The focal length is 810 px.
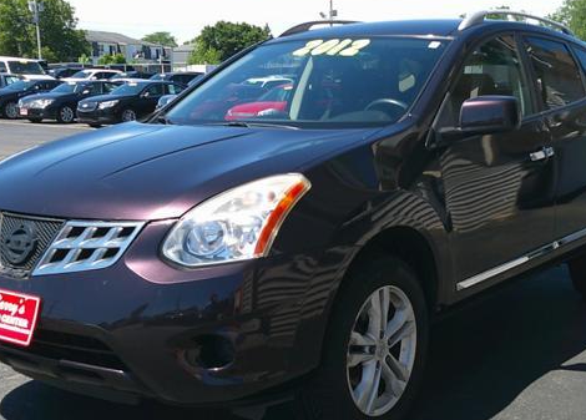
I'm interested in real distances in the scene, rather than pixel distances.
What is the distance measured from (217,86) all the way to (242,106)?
1.52ft

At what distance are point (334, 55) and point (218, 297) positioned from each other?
200 centimetres

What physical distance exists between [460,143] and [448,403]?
123 cm

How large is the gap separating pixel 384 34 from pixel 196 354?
2294 millimetres

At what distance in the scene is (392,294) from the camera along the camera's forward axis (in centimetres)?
339

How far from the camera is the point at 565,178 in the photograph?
15.4 feet

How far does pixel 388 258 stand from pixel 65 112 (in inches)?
1006

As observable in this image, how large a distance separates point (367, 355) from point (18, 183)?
156cm

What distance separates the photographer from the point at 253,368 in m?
2.81

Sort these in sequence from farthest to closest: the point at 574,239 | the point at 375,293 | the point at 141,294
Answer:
1. the point at 574,239
2. the point at 375,293
3. the point at 141,294

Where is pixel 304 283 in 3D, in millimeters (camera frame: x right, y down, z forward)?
(42, 262, 2901)

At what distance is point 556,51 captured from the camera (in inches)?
198

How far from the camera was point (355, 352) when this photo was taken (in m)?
3.27

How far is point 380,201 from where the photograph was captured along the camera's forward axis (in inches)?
128

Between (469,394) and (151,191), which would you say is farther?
(469,394)

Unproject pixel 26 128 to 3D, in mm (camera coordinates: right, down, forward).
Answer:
(-7818, -2378, 24092)

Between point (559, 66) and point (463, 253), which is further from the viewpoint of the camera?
point (559, 66)

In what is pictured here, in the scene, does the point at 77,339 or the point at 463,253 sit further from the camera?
the point at 463,253

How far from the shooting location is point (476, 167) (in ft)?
12.8

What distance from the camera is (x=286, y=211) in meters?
2.91

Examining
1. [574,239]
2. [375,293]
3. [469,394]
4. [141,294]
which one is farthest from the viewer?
[574,239]

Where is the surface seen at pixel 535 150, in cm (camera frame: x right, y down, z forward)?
(131, -32, 438)

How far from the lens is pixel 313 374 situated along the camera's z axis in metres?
3.06
